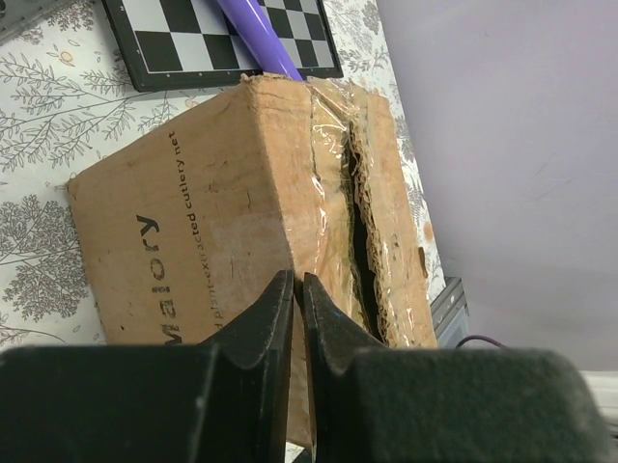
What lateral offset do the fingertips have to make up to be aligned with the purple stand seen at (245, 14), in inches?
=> 2.2 in to the left.
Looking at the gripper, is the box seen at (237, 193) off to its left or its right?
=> Left.
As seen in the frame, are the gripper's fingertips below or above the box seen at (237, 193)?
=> Below.
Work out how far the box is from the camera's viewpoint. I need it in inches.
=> 6.1 in.
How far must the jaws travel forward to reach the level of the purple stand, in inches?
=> 12.6 in.
